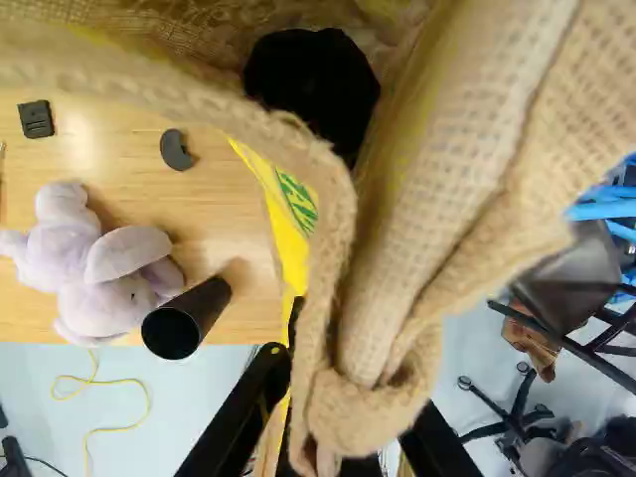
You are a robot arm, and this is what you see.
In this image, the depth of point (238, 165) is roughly 47.6 cm.
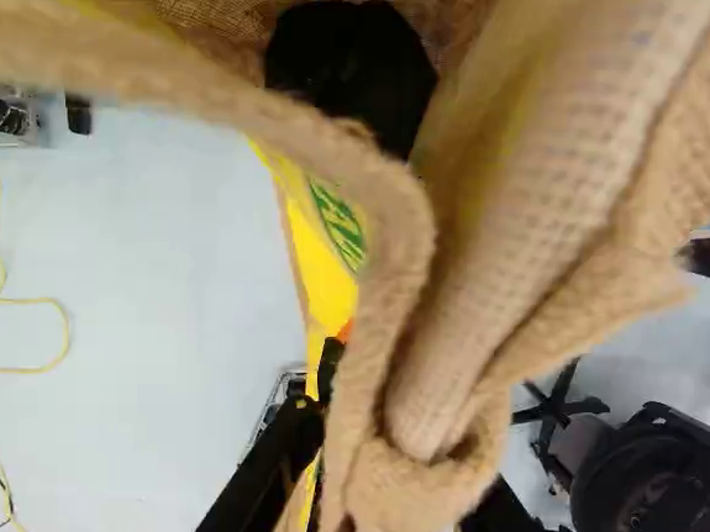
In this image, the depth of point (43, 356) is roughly 127.0 cm.
